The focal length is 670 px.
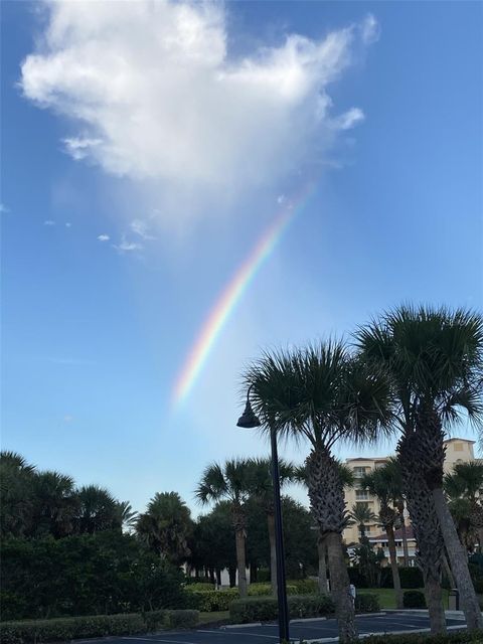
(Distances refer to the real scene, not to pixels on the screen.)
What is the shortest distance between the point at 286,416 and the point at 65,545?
596 inches

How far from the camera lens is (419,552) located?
45.0 ft

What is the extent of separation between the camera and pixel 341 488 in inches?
504

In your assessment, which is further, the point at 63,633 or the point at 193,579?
the point at 193,579

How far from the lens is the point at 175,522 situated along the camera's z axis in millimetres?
41500

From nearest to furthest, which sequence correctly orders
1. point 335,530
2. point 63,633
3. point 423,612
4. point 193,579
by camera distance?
point 335,530 < point 63,633 < point 423,612 < point 193,579

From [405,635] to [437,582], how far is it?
3945 mm

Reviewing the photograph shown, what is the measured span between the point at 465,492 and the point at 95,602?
2529 centimetres

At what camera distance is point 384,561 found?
62.4 metres

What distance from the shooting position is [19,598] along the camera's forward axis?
2266cm

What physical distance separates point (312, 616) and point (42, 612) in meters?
11.3

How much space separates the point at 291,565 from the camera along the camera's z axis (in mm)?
49844

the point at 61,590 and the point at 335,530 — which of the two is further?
the point at 61,590

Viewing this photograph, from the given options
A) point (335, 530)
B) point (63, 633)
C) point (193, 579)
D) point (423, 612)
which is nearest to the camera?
point (335, 530)

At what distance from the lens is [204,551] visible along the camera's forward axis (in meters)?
50.3

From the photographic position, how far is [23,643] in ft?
66.7

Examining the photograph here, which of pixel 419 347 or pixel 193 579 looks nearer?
pixel 419 347

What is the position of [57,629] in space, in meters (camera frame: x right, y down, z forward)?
(-5.84, 9.77, 21.22)

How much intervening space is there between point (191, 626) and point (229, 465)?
9.33 m

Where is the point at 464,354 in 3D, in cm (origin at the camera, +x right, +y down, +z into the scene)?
(430, 63, 1287)

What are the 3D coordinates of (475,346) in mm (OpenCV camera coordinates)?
(4602, 485, 13133)

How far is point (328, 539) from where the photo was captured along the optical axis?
41.1 ft

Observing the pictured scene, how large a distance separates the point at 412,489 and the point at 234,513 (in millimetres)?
20264
